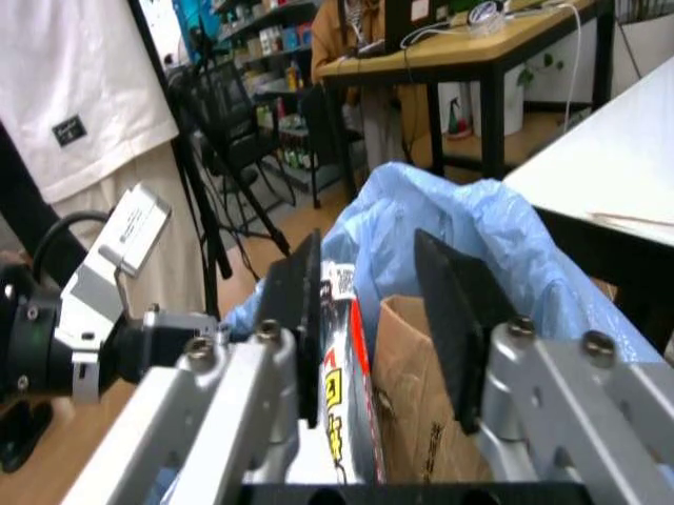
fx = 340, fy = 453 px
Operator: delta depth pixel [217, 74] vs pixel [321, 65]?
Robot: 1.2 metres
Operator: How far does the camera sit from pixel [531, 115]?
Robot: 2.6 metres
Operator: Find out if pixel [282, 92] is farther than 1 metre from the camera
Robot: Yes
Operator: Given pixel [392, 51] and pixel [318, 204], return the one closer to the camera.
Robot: Pixel [392, 51]
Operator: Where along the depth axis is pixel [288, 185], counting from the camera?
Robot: 2.7 metres
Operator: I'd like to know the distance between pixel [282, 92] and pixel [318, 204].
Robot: 0.8 metres
